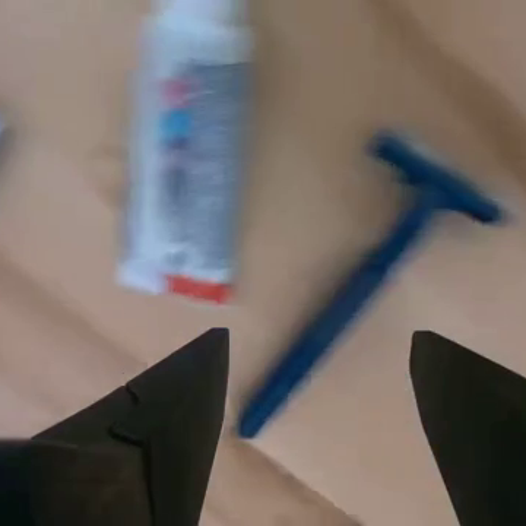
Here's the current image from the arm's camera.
Q: With a gradient filter shading the lower part of the frame, which of the dark blue razor at <368, 278> or the toothpaste tube at <187, 146> receives heavier shading?
A: The dark blue razor.
Q: Suppose the frame were flipped horizontally; would the toothpaste tube at <187, 146> then be rightward of the dark blue razor at <368, 278>?
A: Yes.
Q: A horizontal scan of the image sees the dark blue razor at <368, 278> before the toothpaste tube at <187, 146>. At which edge, left or right, does the scan finish?
A: Left.
